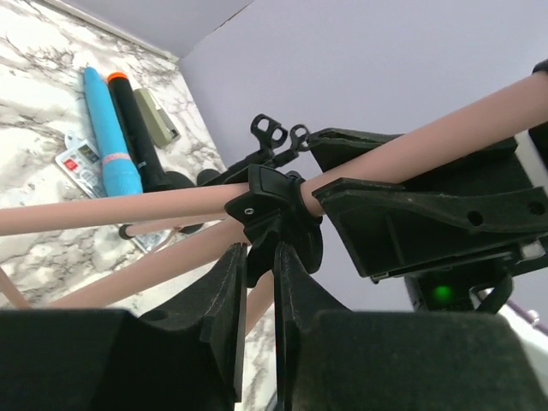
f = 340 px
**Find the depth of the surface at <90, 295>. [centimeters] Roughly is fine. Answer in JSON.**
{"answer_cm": 22}

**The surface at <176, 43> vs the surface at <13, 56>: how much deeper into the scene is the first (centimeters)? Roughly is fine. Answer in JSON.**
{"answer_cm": 37}

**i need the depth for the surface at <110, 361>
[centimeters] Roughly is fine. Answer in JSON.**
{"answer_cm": 3}

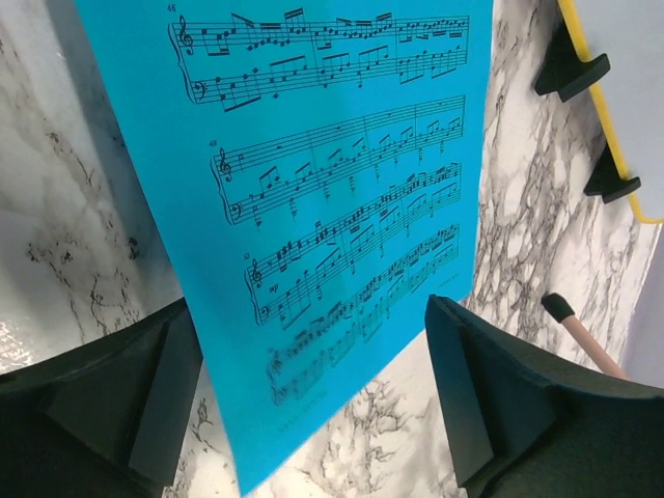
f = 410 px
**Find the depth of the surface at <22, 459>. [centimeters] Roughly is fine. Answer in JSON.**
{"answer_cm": 6}

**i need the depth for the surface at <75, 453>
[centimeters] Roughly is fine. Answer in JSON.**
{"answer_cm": 7}

